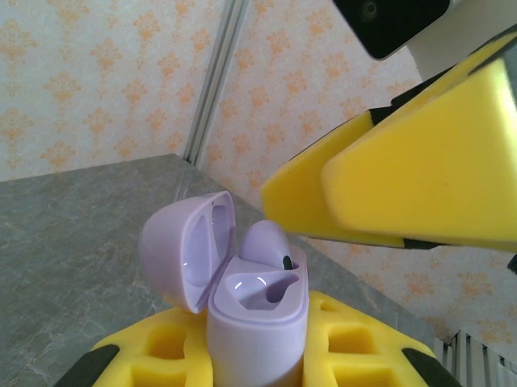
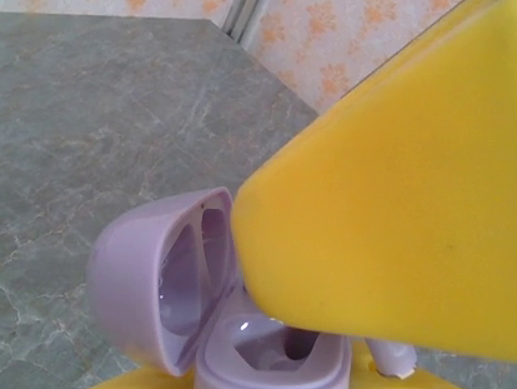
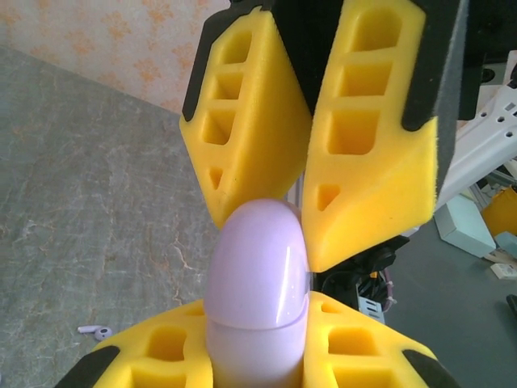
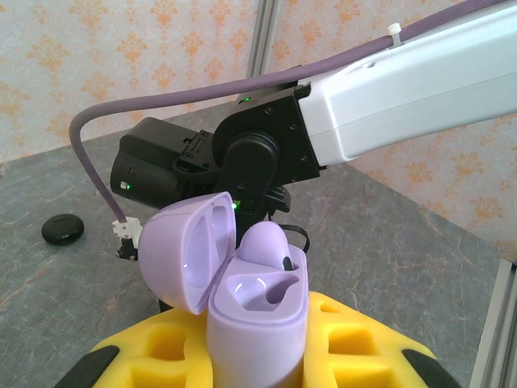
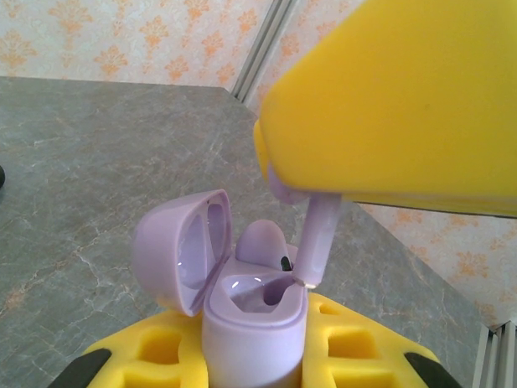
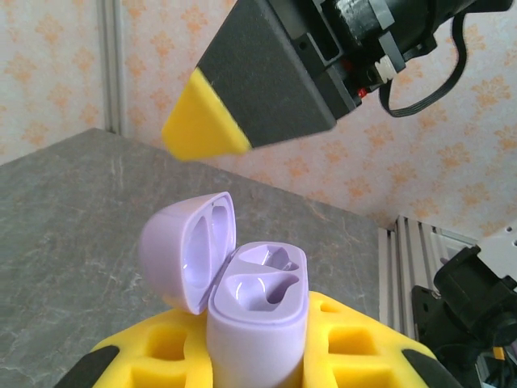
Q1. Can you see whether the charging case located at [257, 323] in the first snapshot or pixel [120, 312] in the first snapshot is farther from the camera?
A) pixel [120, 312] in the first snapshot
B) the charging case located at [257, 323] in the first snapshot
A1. A)

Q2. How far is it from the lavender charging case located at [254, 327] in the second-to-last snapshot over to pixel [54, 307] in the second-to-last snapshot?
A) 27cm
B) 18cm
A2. A)

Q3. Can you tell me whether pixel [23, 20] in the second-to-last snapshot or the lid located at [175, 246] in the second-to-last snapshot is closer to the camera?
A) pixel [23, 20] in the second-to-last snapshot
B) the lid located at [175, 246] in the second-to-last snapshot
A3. B)

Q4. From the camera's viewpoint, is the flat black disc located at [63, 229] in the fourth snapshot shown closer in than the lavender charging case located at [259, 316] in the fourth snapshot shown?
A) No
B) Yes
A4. A)

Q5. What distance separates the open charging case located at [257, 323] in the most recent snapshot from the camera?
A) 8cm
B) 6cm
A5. B)

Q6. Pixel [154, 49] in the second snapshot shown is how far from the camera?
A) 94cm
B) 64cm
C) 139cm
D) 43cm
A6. B)

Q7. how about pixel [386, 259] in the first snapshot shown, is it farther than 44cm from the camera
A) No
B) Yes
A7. B)

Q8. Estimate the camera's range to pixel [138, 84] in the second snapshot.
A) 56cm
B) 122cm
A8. A)

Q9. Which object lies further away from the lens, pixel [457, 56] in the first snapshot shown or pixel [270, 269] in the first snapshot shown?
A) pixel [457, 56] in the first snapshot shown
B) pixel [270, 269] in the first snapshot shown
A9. A)

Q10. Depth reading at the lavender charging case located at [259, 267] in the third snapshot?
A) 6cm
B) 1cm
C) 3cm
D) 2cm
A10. A)

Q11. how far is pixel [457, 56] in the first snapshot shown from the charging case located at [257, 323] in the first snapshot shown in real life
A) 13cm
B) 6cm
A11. A)

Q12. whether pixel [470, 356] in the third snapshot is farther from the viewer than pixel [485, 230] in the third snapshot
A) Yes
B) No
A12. B)

